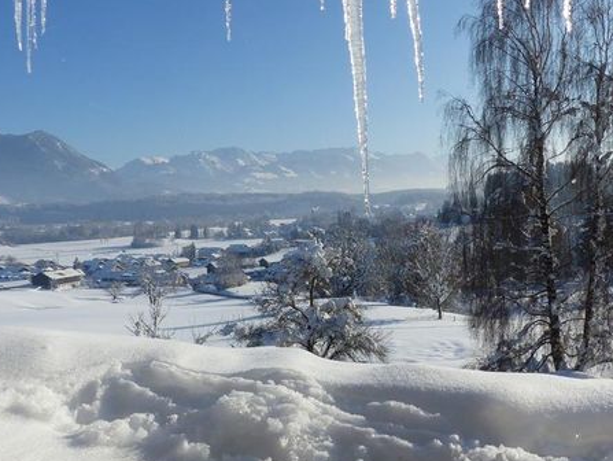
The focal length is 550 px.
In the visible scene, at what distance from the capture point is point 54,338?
2.82 m

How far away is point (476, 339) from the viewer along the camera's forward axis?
937cm

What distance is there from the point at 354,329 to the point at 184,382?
1199 centimetres

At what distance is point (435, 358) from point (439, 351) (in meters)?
1.20

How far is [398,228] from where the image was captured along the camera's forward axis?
132 feet

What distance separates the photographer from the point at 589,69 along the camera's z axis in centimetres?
719

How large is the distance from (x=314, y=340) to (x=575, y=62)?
9.13 metres

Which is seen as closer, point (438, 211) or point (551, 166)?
point (551, 166)

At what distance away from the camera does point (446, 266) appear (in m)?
27.6

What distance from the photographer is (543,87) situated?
759 centimetres

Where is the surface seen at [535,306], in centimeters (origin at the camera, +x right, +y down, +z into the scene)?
(344, 114, 801)

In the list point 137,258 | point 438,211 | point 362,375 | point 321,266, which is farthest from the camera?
point 137,258

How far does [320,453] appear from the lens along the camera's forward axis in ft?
5.87

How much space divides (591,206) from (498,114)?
6.16 ft

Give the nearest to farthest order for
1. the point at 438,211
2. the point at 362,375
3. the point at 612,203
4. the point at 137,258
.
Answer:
the point at 362,375 < the point at 612,203 < the point at 438,211 < the point at 137,258

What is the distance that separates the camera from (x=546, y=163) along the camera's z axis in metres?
7.80

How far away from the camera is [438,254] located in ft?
94.4

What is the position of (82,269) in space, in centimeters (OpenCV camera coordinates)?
(-2667, 469, 6868)

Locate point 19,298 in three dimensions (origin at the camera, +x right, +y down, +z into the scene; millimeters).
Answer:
(-21966, 5232, 44489)

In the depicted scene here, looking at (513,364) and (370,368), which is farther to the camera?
(513,364)

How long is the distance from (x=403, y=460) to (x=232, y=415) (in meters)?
0.63

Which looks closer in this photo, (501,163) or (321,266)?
(501,163)

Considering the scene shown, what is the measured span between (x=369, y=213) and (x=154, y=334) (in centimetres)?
1852
